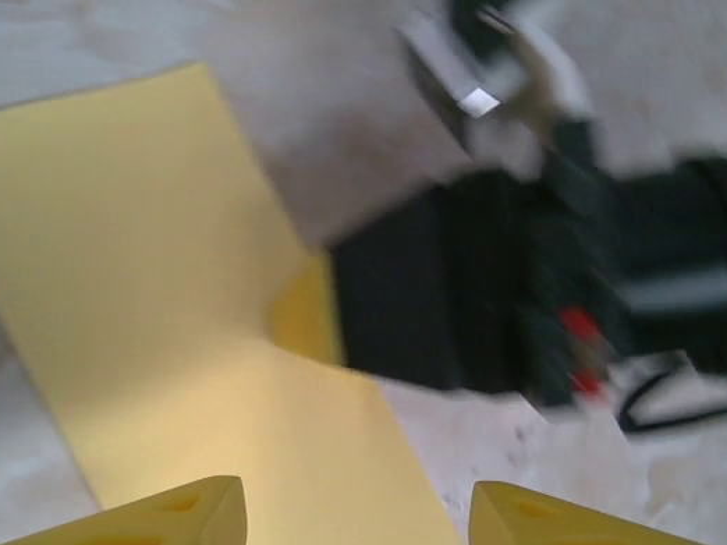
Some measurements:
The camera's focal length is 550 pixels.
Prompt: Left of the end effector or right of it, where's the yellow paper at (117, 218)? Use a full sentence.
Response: With respect to the fingers, the yellow paper at (117, 218) is located on the left.

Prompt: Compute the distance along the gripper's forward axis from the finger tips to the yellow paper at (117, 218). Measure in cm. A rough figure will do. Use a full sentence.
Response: The axial distance from the jaws to the yellow paper at (117, 218) is 11 cm.

